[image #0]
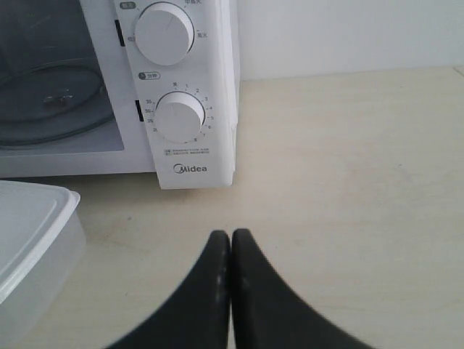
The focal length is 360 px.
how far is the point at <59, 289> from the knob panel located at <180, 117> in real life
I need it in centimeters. 18
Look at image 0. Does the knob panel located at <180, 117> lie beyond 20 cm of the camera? yes
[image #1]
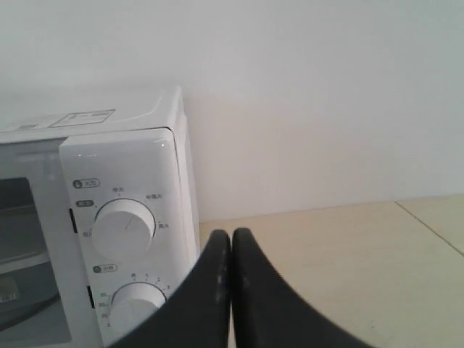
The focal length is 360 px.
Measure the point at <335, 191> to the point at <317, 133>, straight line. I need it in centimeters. 12
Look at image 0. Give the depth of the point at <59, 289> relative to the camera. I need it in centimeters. 31
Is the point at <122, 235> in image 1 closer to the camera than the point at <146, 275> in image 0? yes
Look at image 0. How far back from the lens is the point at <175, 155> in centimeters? 36
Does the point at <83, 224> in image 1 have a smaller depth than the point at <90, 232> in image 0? yes
